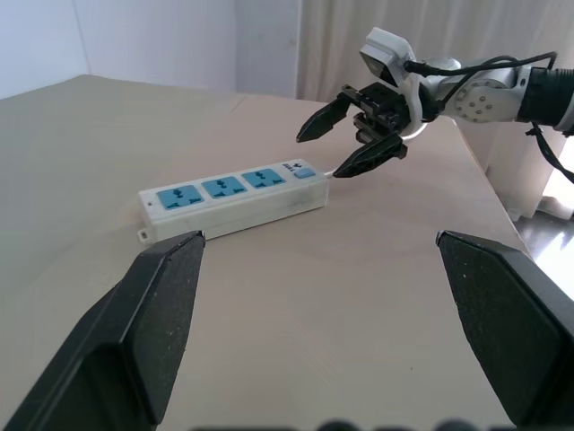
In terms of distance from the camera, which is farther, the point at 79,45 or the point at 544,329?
the point at 79,45

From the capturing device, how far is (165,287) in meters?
0.072

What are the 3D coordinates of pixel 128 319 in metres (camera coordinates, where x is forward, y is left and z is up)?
(0.061, 0.028, -0.018)

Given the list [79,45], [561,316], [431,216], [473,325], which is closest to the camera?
[561,316]

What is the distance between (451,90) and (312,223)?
0.640 ft

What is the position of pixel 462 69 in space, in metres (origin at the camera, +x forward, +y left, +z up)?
(0.338, -0.169, 0.142)

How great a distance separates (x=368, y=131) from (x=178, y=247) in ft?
1.119

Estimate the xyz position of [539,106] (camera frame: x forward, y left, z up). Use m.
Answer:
(0.342, -0.247, 0.108)

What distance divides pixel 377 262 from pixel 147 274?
26.3 centimetres

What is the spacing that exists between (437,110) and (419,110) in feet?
0.087

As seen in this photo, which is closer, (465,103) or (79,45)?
(465,103)

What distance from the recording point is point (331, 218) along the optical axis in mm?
363

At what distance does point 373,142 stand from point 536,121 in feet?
0.556

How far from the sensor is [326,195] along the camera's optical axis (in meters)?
0.369

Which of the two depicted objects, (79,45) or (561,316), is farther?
(79,45)

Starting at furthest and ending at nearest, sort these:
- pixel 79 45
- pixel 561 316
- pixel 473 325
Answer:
pixel 79 45
pixel 473 325
pixel 561 316

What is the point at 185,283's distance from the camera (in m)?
0.085

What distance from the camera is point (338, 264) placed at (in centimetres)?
30.5

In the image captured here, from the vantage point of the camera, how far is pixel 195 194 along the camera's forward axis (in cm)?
31.6

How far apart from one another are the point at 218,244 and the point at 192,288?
0.770ft

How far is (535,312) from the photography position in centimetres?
6.4

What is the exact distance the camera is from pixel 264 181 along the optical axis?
0.342m

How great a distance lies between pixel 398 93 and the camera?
360 millimetres
